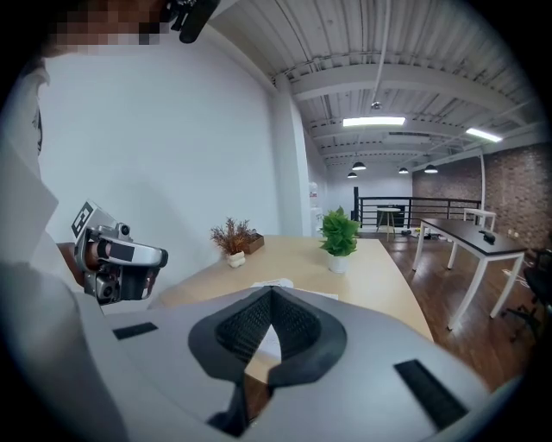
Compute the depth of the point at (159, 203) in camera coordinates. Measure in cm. It's 49.3 cm away.
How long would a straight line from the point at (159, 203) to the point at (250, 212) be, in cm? It's about 70.4 cm.
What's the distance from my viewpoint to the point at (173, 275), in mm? The camera is 540 mm from the point at (173, 275).
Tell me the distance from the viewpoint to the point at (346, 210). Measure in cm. 480.0 cm.
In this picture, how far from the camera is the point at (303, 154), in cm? 170.1 cm.
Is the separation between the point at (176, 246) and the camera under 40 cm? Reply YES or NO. NO
